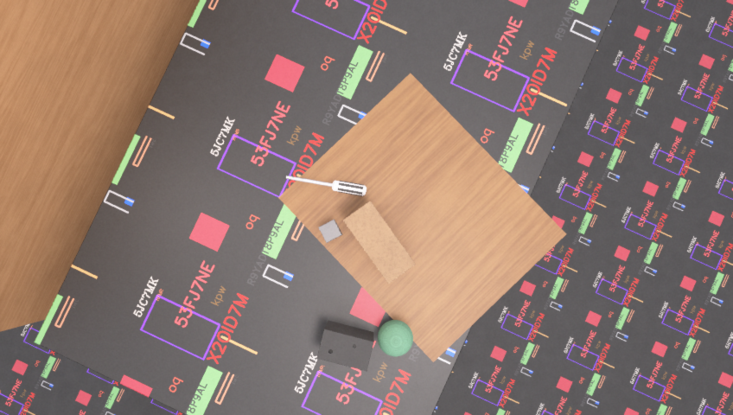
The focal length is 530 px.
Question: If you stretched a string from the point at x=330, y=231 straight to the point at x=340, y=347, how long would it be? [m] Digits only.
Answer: 0.181

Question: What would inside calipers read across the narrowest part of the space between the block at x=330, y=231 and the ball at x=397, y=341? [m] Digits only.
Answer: 0.157

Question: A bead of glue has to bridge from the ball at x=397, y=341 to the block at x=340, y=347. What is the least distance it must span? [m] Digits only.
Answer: 0.006

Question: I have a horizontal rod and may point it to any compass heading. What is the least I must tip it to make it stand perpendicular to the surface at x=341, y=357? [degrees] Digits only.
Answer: 90

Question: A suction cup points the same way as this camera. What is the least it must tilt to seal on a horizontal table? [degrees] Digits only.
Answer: 3

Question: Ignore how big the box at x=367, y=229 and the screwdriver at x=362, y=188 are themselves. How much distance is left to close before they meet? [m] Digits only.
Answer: 0.017

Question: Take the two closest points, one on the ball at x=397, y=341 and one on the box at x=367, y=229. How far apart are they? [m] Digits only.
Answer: 0.065

